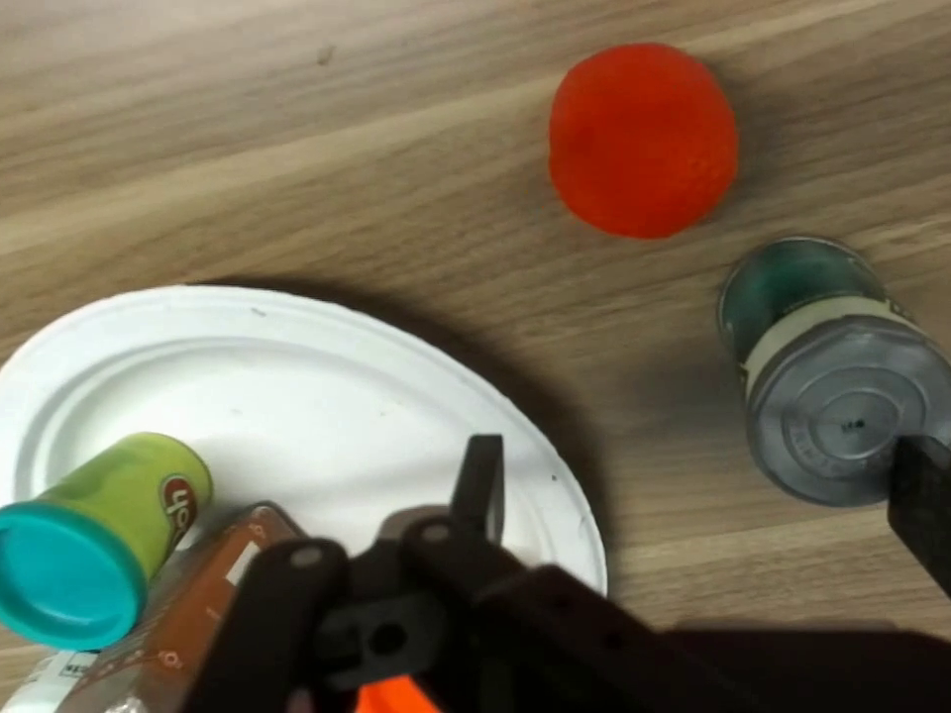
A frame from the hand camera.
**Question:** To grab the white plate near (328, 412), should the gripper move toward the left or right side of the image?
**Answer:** Left

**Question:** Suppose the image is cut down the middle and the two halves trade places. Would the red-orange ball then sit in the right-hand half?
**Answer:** No

